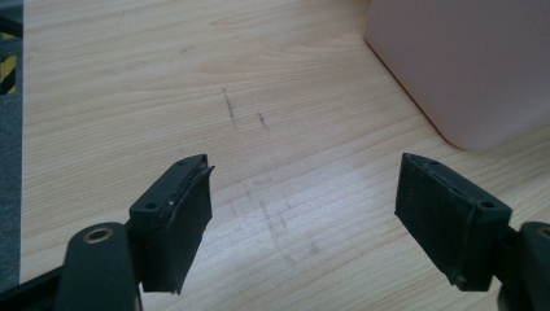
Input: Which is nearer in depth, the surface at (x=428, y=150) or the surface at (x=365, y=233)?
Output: surface at (x=365, y=233)
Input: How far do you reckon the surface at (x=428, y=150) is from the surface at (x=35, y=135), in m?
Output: 0.290
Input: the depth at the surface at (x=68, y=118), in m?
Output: 0.212
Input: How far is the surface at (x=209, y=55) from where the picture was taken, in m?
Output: 0.244
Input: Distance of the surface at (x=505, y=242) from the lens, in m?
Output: 0.067
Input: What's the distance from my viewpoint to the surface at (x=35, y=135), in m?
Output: 0.205
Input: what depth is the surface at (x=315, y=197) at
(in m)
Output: 0.190
